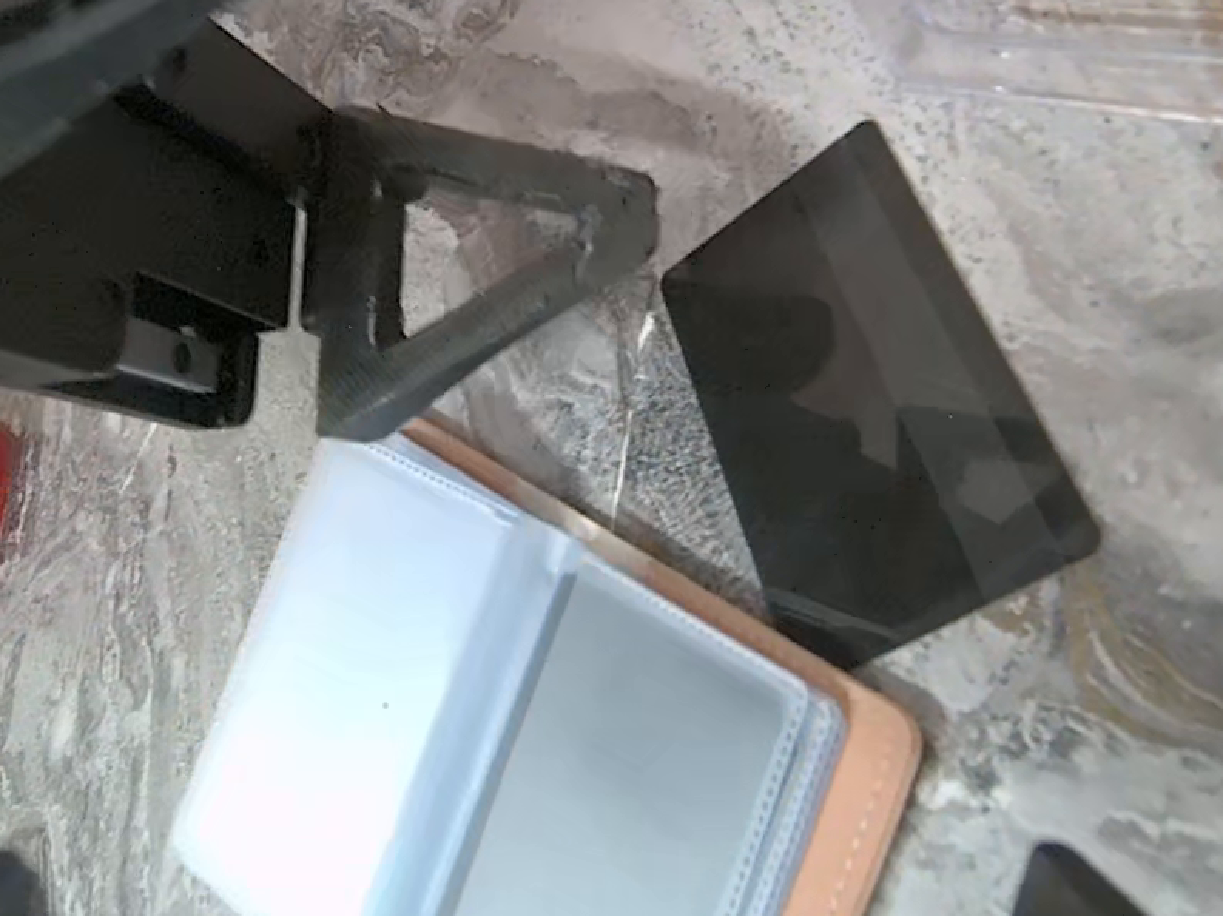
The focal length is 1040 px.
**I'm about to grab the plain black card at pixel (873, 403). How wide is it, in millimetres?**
53 millimetres

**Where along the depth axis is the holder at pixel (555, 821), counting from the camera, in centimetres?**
18.8 centimetres

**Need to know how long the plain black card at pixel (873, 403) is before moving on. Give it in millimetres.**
84 millimetres

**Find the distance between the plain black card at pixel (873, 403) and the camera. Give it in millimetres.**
181 millimetres

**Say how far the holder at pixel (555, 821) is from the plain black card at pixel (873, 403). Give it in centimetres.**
9.1 centimetres

